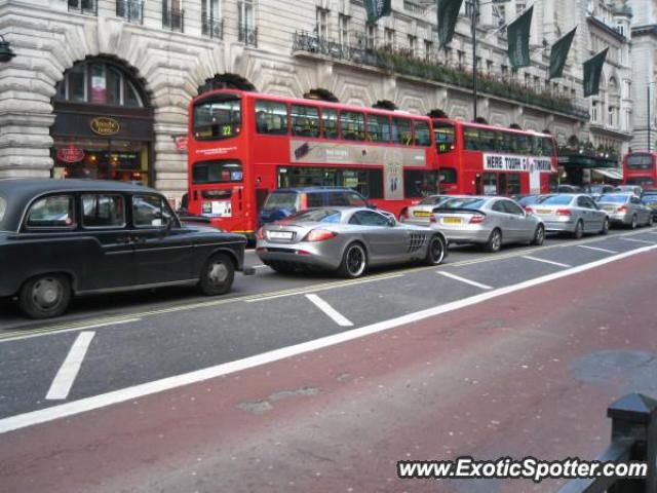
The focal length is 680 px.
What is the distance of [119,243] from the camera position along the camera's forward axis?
925 centimetres

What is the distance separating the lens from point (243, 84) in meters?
31.7

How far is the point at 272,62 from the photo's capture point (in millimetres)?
32125

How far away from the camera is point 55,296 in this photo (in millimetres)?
8656

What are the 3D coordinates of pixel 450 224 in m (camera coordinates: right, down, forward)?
(3.07, -0.56, 17.23)

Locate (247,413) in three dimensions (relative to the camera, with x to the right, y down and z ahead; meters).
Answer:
(-0.60, 1.24, 5.07)

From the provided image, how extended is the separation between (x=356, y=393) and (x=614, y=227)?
1004 inches

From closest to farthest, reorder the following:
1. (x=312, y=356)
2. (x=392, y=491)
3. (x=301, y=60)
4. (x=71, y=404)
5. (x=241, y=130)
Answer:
(x=392, y=491), (x=71, y=404), (x=312, y=356), (x=241, y=130), (x=301, y=60)

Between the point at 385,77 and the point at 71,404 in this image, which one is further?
the point at 385,77

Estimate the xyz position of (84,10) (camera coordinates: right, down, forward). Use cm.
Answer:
(-898, -867, 2514)

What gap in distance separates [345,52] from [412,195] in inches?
578

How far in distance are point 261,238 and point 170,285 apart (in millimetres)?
3102

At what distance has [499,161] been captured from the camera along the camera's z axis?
2855 centimetres

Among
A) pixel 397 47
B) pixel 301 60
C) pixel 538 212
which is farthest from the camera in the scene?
pixel 397 47

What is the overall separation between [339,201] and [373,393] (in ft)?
41.6

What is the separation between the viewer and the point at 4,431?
4.68m

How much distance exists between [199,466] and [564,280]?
962 cm

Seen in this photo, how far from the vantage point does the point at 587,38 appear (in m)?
71.5

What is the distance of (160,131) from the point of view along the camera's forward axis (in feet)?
90.2

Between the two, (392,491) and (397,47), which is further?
(397,47)

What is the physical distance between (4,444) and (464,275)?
9611 mm

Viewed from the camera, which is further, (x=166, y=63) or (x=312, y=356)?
(x=166, y=63)

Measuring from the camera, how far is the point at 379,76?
126 ft
